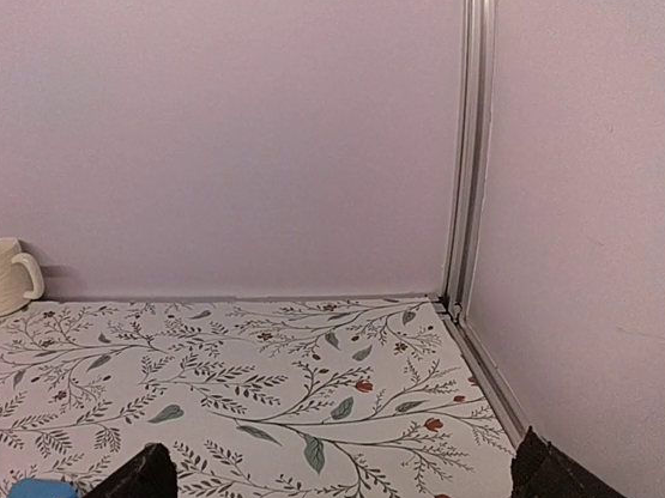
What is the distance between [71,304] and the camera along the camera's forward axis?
0.468 m

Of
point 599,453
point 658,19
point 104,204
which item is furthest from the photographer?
point 104,204

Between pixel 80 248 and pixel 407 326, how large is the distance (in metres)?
0.443

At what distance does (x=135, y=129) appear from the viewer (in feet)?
1.475

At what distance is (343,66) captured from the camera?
0.446 metres

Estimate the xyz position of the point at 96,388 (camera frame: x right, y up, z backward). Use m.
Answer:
(-0.223, -0.129, -0.325)

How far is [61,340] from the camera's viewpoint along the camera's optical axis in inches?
15.37

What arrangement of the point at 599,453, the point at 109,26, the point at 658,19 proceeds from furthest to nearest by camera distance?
1. the point at 109,26
2. the point at 599,453
3. the point at 658,19

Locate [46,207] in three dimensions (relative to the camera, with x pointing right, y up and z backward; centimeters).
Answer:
(-39.5, 6.0, -46.8)

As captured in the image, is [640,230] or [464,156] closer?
[640,230]

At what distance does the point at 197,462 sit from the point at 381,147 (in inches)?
15.37

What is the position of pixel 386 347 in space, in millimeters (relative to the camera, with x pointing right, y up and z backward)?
(55, -101, -408)

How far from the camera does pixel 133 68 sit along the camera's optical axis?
0.424 metres

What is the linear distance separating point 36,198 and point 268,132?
34.1cm

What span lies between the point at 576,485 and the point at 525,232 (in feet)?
1.169

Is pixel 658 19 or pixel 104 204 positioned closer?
pixel 658 19

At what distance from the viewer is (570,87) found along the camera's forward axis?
289mm

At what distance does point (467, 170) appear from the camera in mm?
473

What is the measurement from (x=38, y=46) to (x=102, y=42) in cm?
10.1

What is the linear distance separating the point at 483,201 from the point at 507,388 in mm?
233

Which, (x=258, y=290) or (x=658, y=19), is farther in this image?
(x=258, y=290)

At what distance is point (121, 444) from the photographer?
26.7 cm

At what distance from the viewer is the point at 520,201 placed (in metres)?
0.391
